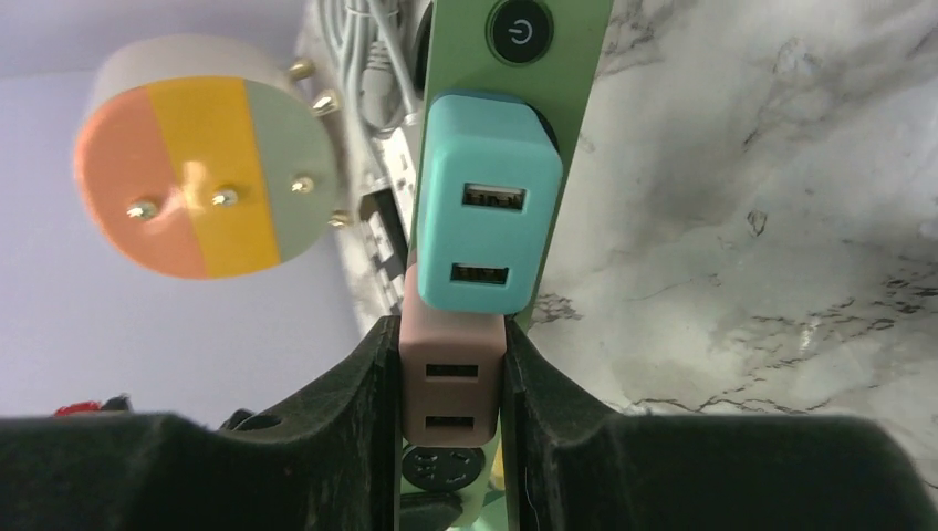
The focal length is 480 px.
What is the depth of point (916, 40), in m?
0.102
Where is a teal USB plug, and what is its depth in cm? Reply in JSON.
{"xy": [493, 166], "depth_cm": 9.2}
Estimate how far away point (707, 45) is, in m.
0.142
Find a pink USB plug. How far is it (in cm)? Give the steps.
Pixel: (454, 345)
Edges: (400, 355), (503, 355)
Span in pixels = 503 - 400 = 103 px
Real span ≈ 2.4 cm
Depth = focal length · real span / span in pixels = 480 · 2.4 / 103 = 11.2 cm
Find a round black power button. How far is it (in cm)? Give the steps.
Pixel: (519, 28)
Edges: (490, 32), (551, 32)
Span in pixels = 551 - 490 = 61 px
Real span ≈ 1.4 cm
Depth = focal length · real span / span in pixels = 480 · 1.4 / 61 = 11.0 cm
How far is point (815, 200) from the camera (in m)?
0.127
